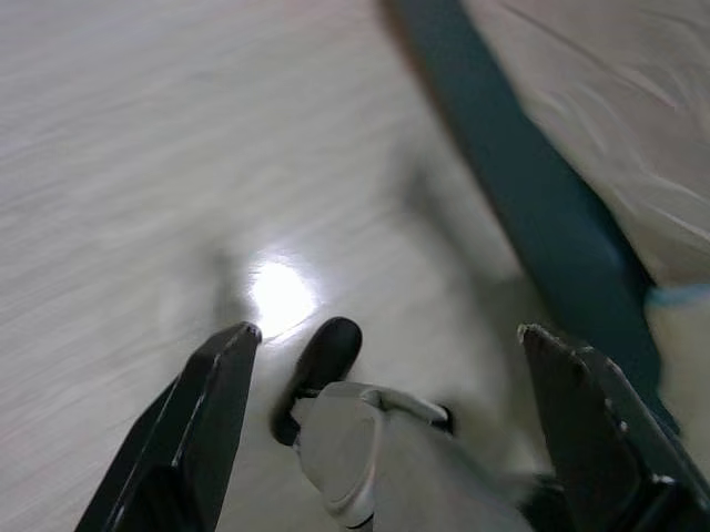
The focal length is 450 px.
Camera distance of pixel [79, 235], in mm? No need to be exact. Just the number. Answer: 564
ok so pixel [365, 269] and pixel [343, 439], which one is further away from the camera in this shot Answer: pixel [365, 269]
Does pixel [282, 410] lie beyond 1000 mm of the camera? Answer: no
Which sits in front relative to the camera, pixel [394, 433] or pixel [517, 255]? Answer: pixel [394, 433]
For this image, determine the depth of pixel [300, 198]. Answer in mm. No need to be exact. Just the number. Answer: 625
